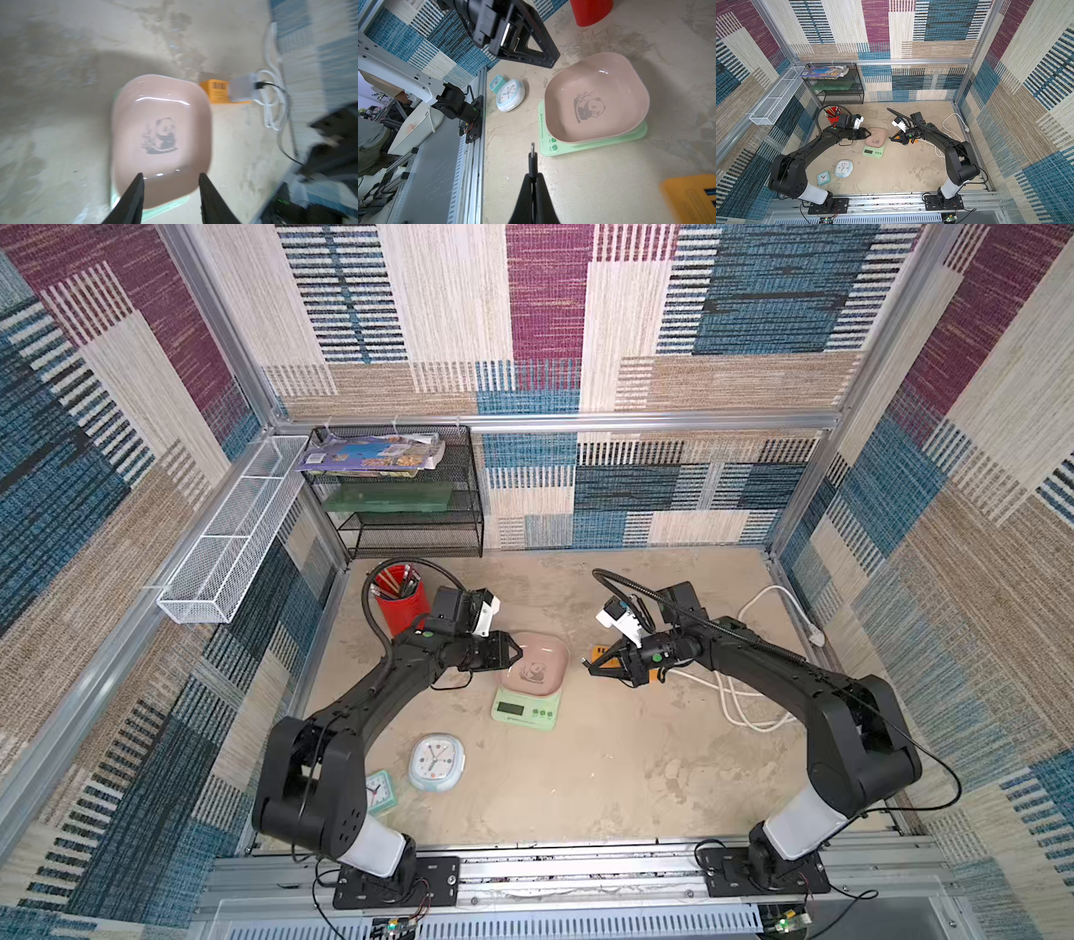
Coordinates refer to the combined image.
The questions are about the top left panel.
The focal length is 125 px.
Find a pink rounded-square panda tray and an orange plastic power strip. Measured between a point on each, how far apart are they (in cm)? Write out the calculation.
Pink rounded-square panda tray: at (160, 116), depth: about 20.9 cm
Orange plastic power strip: at (216, 91), depth: about 26.5 cm
Difference in the image plane: about 12.2 cm
Depth difference = 26.5 - 20.9 = 5.6 cm
Straight-line distance = sqrt(difference in the image plane^2 + depth difference^2) = sqrt(12.2^2 + 5.6^2) = 13.4 cm
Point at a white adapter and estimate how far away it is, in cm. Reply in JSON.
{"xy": [242, 89], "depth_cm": 26.7}
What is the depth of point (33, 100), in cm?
14.4
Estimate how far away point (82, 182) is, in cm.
16.2
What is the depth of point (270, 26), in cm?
51.2
